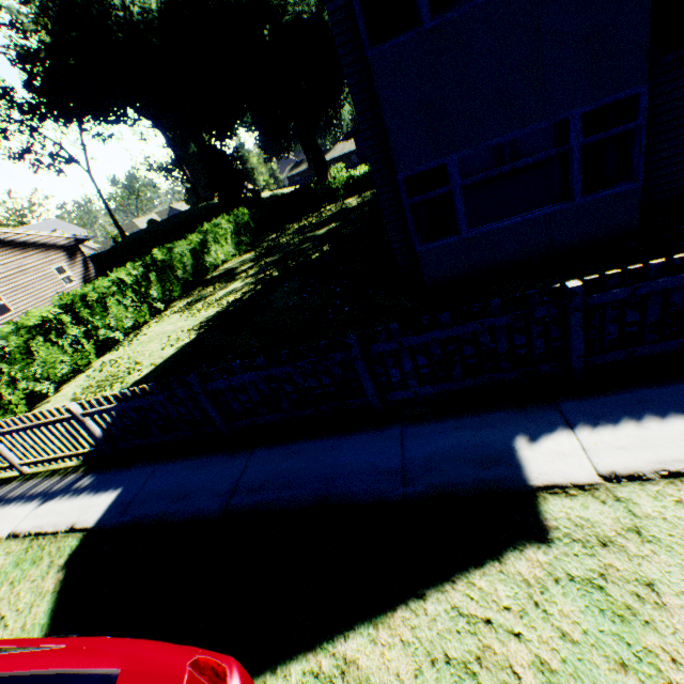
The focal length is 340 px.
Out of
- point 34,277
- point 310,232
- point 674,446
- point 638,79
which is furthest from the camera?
point 34,277

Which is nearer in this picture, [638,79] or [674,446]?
[674,446]

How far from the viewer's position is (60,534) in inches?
192

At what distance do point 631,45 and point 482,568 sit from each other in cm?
769

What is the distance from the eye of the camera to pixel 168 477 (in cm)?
516

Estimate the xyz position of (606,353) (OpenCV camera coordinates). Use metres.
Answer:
(3.09, 0.13, 3.99)

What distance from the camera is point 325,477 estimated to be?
13.5ft

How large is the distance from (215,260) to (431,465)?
825 inches

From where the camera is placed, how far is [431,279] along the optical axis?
765 centimetres

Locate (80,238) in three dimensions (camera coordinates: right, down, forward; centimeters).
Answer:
(-2031, -801, 2658)

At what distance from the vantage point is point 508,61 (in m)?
5.60

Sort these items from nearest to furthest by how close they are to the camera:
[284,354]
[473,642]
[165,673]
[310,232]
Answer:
[165,673] → [473,642] → [284,354] → [310,232]

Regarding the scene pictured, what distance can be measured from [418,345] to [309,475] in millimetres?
2100

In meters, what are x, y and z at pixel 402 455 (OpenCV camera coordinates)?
(0.71, 1.33, 3.99)

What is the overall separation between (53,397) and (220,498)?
32.0ft

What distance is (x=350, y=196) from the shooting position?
98.4 feet

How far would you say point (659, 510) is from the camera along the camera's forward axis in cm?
268

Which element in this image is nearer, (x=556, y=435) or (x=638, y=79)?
(x=556, y=435)

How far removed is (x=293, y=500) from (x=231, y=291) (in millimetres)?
12269

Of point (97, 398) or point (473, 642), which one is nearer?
point (473, 642)

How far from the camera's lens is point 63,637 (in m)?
2.33

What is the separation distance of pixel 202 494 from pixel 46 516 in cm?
295

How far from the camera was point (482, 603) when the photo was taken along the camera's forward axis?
256 cm
